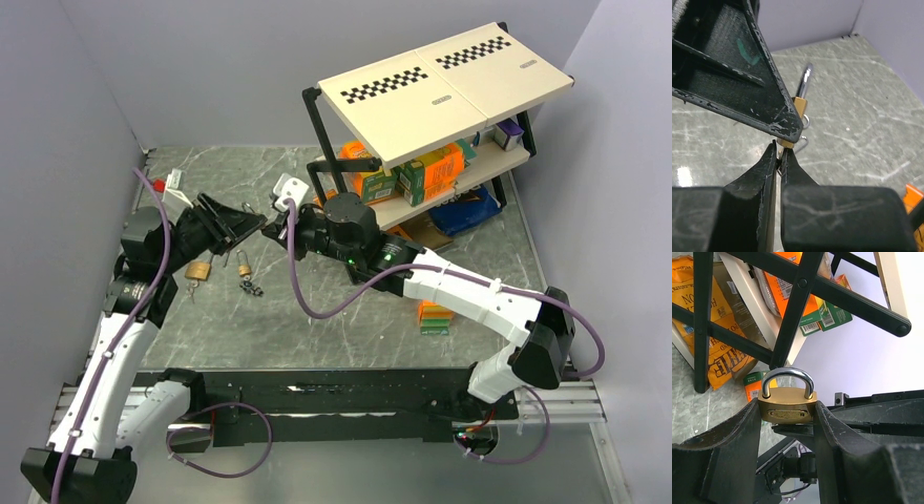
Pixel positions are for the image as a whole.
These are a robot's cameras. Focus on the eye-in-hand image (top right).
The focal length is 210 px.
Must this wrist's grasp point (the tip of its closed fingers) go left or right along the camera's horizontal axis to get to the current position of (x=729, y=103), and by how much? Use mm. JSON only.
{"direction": "left", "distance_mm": 26}

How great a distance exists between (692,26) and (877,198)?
0.115m

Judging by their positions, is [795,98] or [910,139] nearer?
[795,98]

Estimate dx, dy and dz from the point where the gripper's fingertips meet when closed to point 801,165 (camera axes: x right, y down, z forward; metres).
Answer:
(0.020, 0.073, 0.331)

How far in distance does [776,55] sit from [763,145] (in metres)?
0.312

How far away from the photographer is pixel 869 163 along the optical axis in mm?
510

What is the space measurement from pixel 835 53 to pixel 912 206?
49.7 cm

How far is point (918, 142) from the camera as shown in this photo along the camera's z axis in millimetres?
564

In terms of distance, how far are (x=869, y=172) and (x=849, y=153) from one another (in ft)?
0.206

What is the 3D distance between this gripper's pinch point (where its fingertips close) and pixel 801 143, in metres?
0.359

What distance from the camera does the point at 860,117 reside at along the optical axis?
0.576 metres

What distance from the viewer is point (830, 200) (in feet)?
0.107

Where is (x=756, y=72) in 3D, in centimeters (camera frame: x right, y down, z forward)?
(-2.3, -3.0, 11.5)

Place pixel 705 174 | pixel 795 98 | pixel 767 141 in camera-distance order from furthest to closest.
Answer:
pixel 767 141, pixel 705 174, pixel 795 98

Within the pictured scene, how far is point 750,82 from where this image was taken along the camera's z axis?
4.49 inches

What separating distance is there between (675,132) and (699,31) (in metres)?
0.439

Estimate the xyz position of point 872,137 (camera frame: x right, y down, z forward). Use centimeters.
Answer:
(19.4, 3.0, 54.9)

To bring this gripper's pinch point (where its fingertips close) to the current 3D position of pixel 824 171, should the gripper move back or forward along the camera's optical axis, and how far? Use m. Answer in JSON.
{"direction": "forward", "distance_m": 0.332}

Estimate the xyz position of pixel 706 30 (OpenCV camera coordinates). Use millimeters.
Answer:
(-49, -52, 108)

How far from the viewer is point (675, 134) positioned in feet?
1.542

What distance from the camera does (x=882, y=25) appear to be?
26.85 inches

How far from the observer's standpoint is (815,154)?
0.500 metres

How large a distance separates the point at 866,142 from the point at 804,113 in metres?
0.176

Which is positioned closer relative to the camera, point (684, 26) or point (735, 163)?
point (684, 26)

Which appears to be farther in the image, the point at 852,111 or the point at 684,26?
the point at 852,111

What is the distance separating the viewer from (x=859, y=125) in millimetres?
562

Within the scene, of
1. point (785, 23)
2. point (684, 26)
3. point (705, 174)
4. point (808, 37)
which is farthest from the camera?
point (808, 37)
